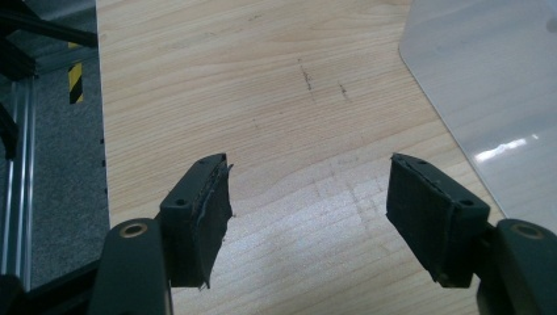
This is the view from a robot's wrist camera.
point [180, 234] distance from point [509, 141] (cm): 18.9
point [509, 141] or point [189, 268] farther away: point [509, 141]
less depth (point [334, 87] vs point [66, 173]): point [334, 87]
point [275, 53] z distance from camera (cm): 21.5
d(point [334, 87], point [275, 53]) (cm): 5.4
